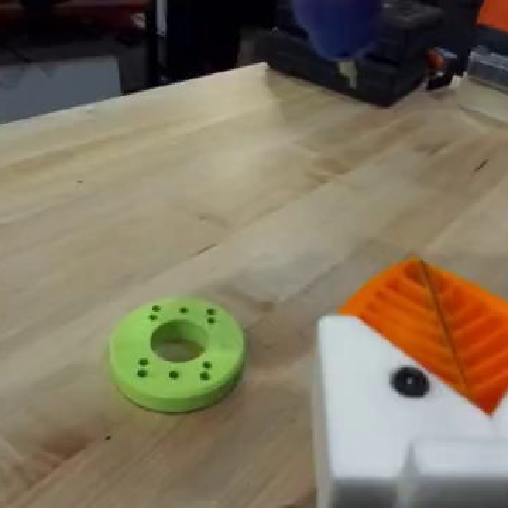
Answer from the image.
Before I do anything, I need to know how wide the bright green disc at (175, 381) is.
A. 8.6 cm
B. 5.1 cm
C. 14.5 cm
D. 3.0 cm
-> A
